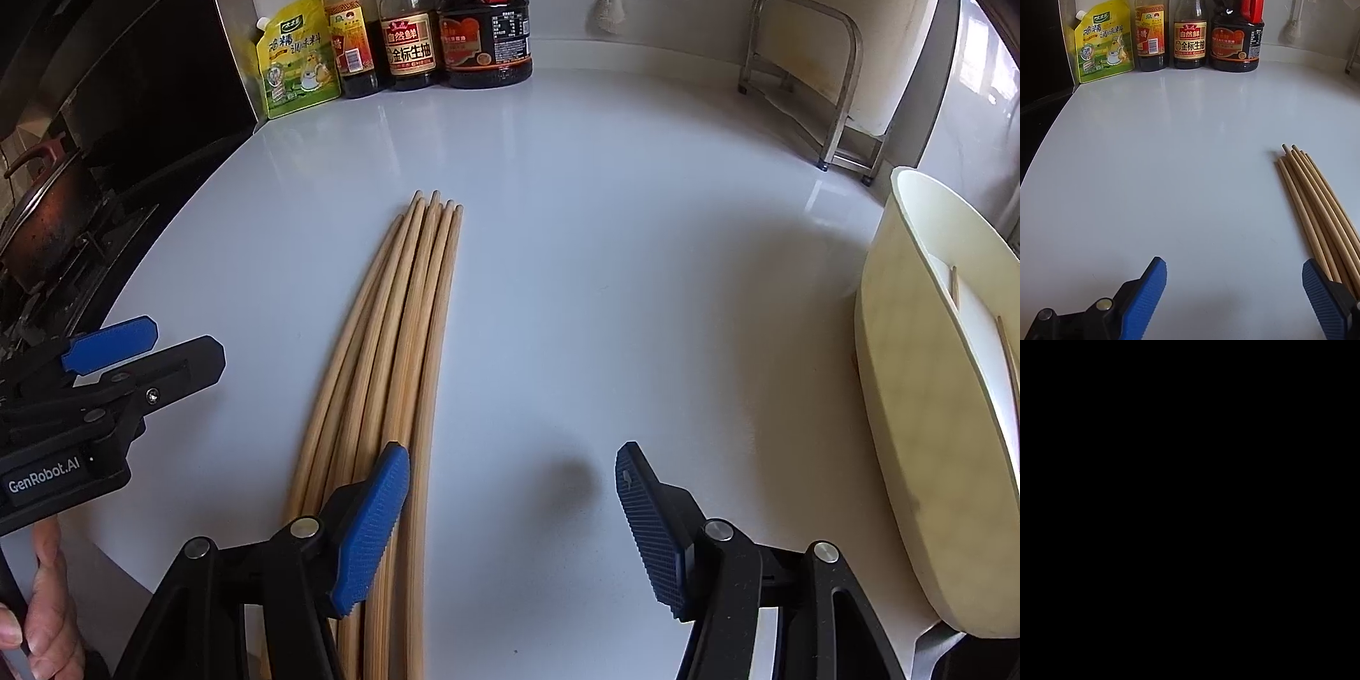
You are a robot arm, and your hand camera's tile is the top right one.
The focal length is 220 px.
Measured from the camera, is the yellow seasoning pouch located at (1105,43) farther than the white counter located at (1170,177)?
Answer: yes
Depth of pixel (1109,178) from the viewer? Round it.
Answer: About 22 cm from the camera.
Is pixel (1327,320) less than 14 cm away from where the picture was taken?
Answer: yes
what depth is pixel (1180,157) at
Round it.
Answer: About 23 cm from the camera.
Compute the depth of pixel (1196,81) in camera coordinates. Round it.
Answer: I'd estimate 37 cm.
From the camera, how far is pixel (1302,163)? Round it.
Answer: Close to 20 cm.
